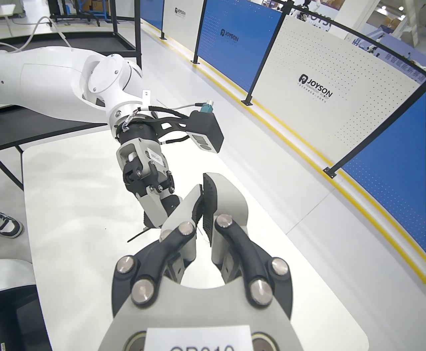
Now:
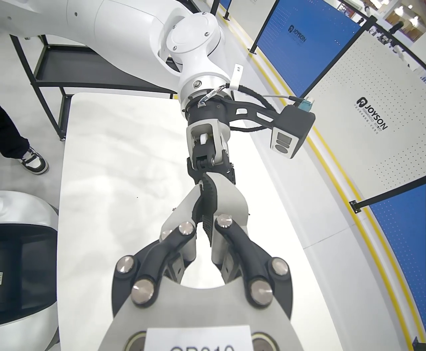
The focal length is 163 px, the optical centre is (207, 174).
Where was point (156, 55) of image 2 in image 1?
[81, 98]
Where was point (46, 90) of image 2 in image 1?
[2, 153]
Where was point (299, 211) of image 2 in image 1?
[281, 192]
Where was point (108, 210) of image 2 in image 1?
[84, 248]
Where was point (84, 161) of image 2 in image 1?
[49, 209]
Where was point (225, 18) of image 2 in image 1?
[162, 38]
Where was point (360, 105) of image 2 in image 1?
[302, 82]
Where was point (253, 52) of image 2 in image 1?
[196, 62]
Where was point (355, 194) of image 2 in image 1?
[326, 162]
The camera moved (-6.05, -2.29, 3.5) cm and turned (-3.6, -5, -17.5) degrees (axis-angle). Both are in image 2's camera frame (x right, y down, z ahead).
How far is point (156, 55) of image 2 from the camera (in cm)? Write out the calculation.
Same point in image 1: (81, 98)
Lens distortion: too large to triangulate
Depth by eye ~ 21.5 cm
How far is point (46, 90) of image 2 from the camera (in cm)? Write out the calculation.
Same point in image 1: (2, 153)
Lens distortion: too large to triangulate
Depth by eye ~ 105.7 cm
